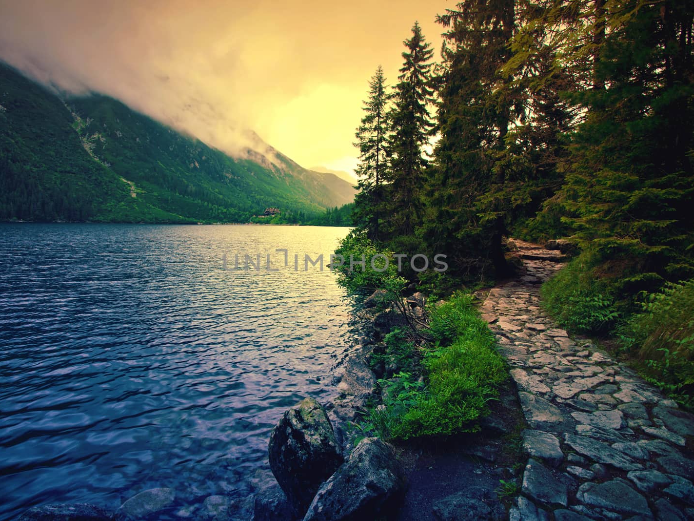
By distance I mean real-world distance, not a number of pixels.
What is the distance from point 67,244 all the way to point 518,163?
6447cm

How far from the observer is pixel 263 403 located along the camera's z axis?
8514mm

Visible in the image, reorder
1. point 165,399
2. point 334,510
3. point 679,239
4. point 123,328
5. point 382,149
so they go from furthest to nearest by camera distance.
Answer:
point 382,149
point 123,328
point 165,399
point 679,239
point 334,510

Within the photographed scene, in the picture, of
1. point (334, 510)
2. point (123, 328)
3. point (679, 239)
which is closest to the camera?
point (334, 510)

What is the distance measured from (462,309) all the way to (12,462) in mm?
12266

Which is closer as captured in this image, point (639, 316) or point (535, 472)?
point (535, 472)

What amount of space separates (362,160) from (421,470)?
25.1 m

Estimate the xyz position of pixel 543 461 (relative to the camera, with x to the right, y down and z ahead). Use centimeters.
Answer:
(274, 283, 426)

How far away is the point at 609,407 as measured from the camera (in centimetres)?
520

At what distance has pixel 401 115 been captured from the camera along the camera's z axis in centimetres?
1982

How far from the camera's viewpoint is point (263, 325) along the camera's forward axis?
14.7 m

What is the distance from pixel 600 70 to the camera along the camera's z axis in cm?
693

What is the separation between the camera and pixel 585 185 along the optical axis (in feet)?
27.4

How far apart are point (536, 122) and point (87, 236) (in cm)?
8493

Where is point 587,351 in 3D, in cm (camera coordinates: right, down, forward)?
(568, 216, 723)

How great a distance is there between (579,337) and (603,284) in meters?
1.73

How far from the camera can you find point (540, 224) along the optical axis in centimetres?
1226

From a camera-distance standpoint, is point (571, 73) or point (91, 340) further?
point (91, 340)

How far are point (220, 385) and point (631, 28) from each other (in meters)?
13.8

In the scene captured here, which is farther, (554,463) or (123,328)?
(123,328)

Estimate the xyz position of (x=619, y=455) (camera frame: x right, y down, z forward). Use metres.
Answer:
(3.67, 2.64, 4.15)

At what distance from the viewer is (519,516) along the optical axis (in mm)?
3497

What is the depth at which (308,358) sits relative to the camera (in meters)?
11.3
